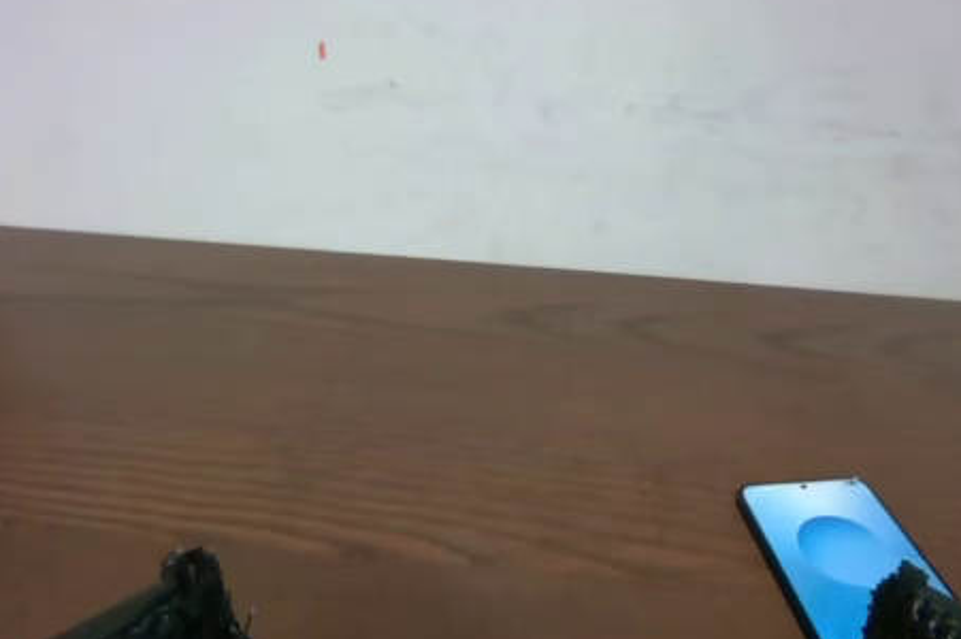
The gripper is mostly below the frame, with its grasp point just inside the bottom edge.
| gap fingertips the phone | 279 millimeters |
